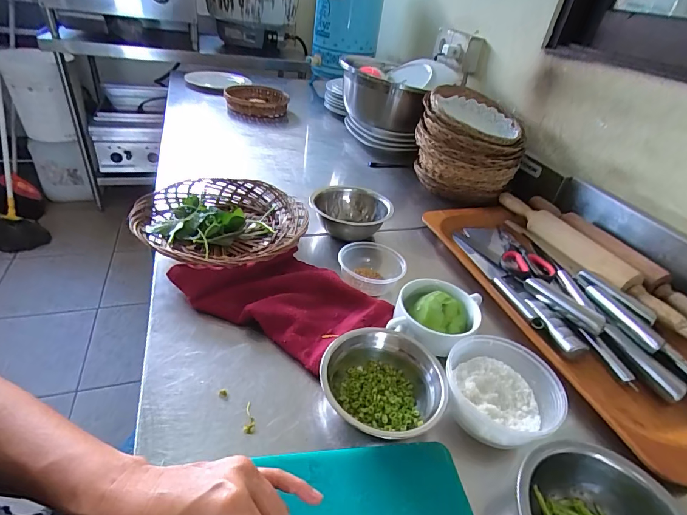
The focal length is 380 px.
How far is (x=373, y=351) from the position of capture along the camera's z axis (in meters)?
0.44

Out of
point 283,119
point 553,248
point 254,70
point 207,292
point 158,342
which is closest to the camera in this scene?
point 158,342

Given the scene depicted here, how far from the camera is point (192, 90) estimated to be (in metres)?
1.25

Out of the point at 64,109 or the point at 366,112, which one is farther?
the point at 64,109

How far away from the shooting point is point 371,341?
0.44 metres

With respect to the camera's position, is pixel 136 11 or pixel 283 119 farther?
pixel 136 11

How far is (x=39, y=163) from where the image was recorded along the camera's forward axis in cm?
199.6

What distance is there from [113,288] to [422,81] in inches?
57.66

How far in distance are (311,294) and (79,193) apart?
210.7 cm

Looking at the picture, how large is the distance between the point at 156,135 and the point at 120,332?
3.161ft

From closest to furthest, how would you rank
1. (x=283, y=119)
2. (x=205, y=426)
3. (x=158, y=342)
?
(x=205, y=426) < (x=158, y=342) < (x=283, y=119)

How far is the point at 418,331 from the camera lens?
1.460ft

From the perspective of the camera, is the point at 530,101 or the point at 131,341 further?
the point at 131,341

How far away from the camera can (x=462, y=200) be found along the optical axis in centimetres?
82.7

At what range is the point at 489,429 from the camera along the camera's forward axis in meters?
0.36

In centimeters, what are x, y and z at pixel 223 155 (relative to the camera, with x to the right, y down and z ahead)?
(-33.7, -28.8, 107.2)

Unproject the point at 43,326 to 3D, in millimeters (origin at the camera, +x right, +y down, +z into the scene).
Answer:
(-1149, 264, 1459)

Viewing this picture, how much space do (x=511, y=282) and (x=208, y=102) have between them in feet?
3.41

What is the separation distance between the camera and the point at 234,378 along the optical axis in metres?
0.41

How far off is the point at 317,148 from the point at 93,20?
136.7 cm

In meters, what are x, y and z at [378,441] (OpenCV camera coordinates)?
(0.034, 0.178, 0.369)

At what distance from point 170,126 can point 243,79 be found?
313mm

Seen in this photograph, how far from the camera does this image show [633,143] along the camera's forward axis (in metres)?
0.75
